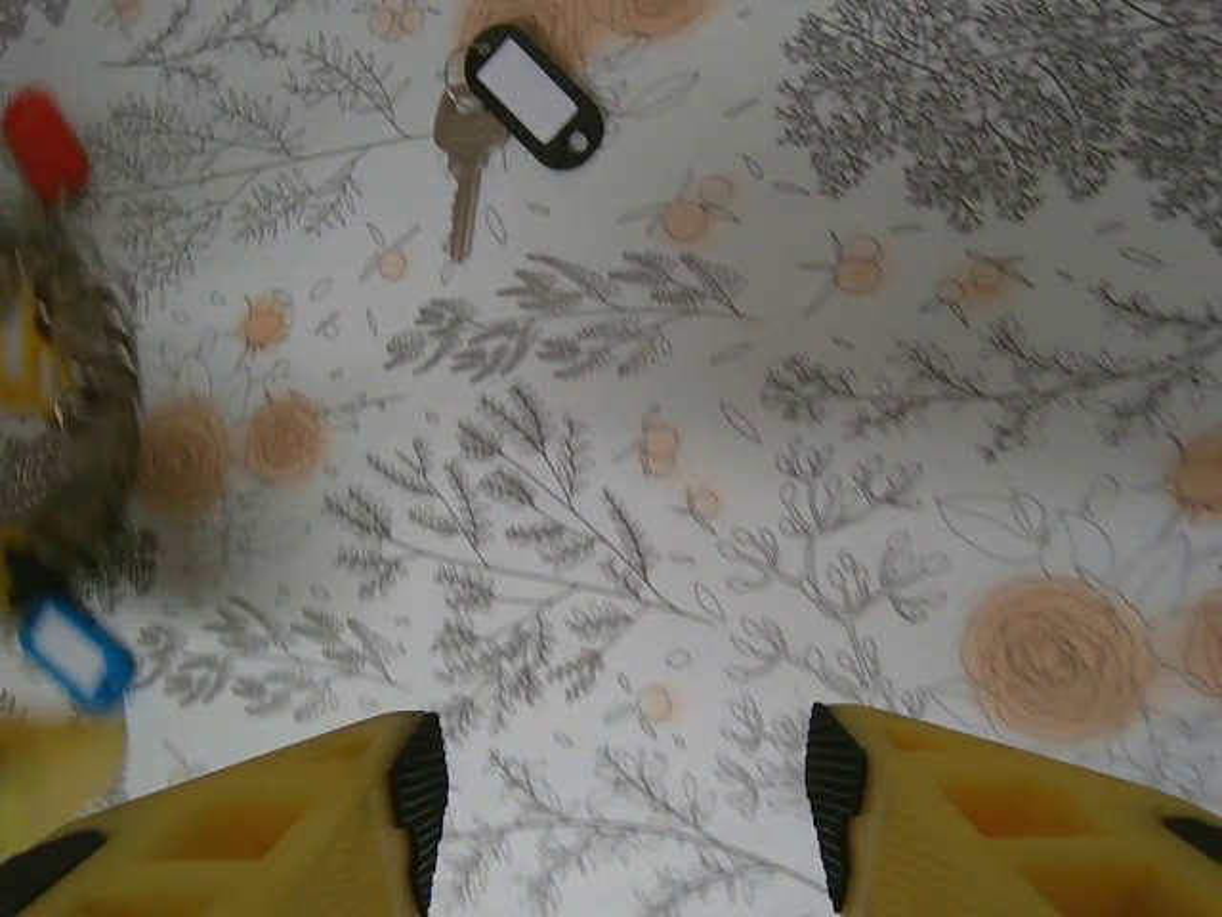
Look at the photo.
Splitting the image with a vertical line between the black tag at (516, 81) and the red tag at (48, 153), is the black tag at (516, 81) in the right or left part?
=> Right.
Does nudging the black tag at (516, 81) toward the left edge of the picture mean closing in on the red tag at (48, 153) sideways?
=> Yes.
